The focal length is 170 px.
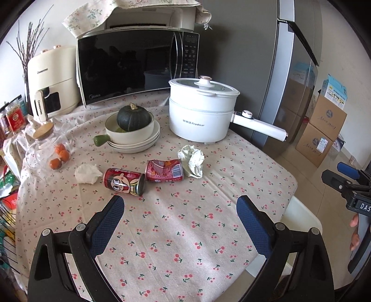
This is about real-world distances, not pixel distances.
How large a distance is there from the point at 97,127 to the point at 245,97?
2.048ft

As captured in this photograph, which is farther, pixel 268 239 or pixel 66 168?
pixel 66 168

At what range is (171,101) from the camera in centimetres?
42.5

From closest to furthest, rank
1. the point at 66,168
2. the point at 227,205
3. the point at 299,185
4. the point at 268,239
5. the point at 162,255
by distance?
the point at 268,239 < the point at 162,255 < the point at 227,205 < the point at 66,168 < the point at 299,185

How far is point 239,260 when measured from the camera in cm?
18.9

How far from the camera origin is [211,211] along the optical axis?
0.274 m

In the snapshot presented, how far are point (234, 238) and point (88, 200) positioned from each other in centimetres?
32.4

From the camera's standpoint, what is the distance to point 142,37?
333 millimetres

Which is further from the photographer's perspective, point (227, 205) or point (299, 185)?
point (299, 185)

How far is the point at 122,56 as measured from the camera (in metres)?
0.350

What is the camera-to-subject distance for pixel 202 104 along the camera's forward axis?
36.6cm

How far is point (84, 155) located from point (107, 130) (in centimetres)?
12.1

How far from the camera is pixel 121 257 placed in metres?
0.193

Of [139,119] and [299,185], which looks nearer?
[139,119]

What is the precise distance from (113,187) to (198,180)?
19.8 cm

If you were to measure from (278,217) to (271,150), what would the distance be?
512mm

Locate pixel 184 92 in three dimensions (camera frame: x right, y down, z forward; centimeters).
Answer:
(1.1, -17.8, 36.3)

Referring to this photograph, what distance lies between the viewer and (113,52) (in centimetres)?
32.3

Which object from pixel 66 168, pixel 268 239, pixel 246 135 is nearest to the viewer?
pixel 268 239

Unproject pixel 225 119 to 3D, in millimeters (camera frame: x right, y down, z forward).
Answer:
(137, -117, 415)

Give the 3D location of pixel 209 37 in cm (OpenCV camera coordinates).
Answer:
(15.2, -62.4, 54.2)

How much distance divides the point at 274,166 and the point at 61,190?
63.4cm

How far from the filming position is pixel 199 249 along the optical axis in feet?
0.698
